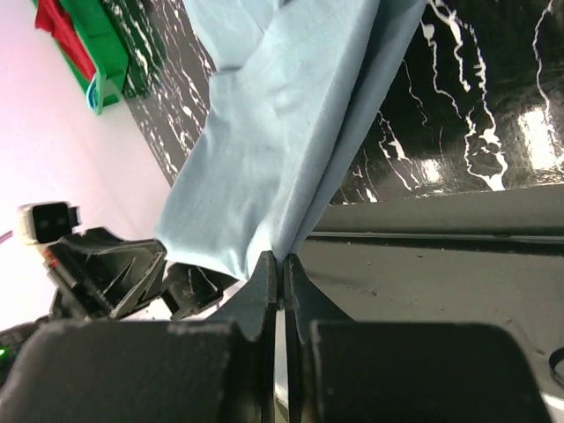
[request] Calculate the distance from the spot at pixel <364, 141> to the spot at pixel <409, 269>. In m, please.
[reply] 0.118 m
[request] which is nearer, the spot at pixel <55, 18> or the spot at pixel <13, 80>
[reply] The spot at pixel <55, 18>
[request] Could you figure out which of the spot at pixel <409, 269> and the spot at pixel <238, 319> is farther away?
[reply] The spot at pixel <409, 269>
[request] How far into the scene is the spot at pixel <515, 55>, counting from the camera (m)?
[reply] 0.168 m
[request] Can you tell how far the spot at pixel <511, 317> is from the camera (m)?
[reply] 0.240 m
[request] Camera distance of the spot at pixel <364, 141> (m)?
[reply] 0.273 m
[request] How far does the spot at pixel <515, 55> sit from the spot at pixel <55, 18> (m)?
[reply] 0.702 m
